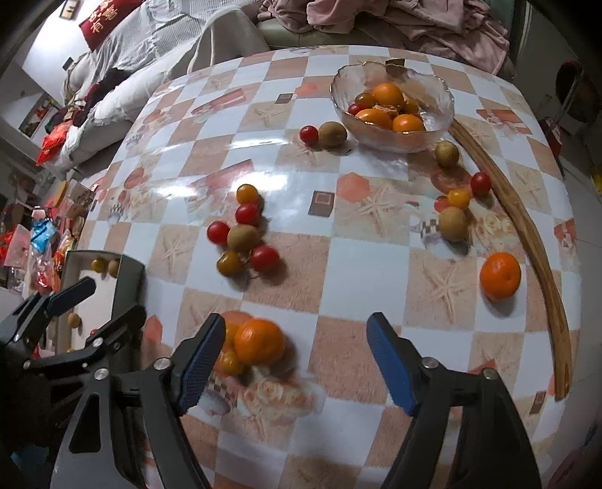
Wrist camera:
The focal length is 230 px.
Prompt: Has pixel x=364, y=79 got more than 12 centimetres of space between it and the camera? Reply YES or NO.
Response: YES

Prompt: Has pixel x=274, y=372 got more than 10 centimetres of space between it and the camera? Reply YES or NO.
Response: YES

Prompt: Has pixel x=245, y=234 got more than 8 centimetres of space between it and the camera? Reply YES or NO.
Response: YES

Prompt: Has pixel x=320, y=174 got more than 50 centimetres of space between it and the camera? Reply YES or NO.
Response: NO

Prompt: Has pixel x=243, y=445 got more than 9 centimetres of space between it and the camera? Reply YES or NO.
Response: YES

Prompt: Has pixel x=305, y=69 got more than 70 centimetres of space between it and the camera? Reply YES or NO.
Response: NO

